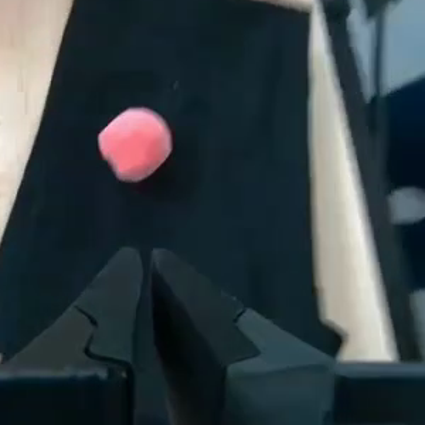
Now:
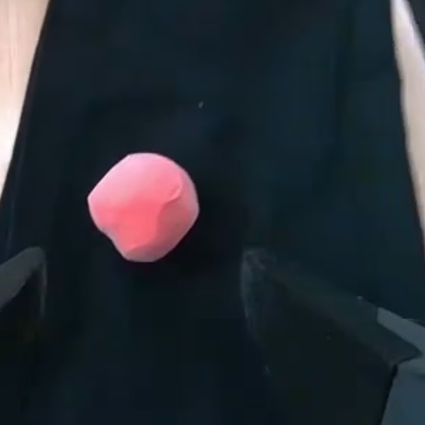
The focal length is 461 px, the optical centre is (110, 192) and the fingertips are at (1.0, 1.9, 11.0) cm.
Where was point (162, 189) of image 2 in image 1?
[149, 134]
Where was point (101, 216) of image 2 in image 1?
[106, 148]
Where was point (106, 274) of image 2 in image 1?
[107, 188]
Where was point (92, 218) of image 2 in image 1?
[100, 149]
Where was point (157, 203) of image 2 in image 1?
[145, 143]
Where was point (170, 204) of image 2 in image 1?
[153, 144]
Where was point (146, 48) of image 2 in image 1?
[141, 41]
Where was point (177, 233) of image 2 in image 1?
[155, 164]
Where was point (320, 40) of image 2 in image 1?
[259, 52]
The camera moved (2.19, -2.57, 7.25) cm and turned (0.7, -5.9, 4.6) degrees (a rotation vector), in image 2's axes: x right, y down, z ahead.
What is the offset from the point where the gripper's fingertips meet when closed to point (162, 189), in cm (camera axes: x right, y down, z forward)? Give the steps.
In image 1: (149, 134)
Lens distortion: small
Corrected for the turn = (149, 134) rotated by (-0.7, 5.9, -4.6) degrees = (193, 134)
Disparity in y = 134 - 189 = -55 px
Pixels from centre = 134 - 192 = -58 px
Depth = (focal length * move down - pixels from centre * move ahead) / disparity = (461 * (-2.57) - (-58) * 7.25) / (-55) = (-1184.77 - (-420.5)) / (-55) = -764.27 / (-55) = 13.9 cm
Right of the camera = (x - centre x) * depth / focal length = (162 - 110) * 13.9 / 461 = 1.6 cm
Down from the camera = (y - centre y) * depth / focal length = (189 - 192) * 13.9 / 461 = -0.1 cm
Offset = (right, down, depth) - fingertips = (1.6, -0.1, 13.9) - (1.0, 1.9, 11.0) = (0.6, -2.0, 2.9) cm
Between the fingers? no
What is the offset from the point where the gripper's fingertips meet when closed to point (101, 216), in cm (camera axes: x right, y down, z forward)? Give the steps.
In image 1: (106, 148)
Lens distortion: small
Corrected for the turn = (106, 148) rotated by (-0.7, 5.9, -4.6) degrees = (150, 152)
Disparity in y = 152 - 216 = -64 px
Pixels from centre = 152 - 192 = -40 px
Depth = (focal length * move down - pixels from centre * move ahead) / disparity = (461 * (-2.57) - (-40) * 7.25) / (-64) = (-1184.77 - (-290)) / (-64) = -894.77 / (-64) = 14.0 cm
Right of the camera = (x - centre x) * depth / focal length = (101 - 110) * 14.0 / 461 = -0.3 cm
Down from the camera = (y - centre y) * depth / focal length = (216 - 192) * 14.0 / 461 = 0.7 cm
Offset = (right, down, depth) - fingertips = (-0.3, 0.7, 14.0) - (1.0, 1.9, 11.0) = (-1.3, -1.2, 3.0) cm
Between the fingers? no
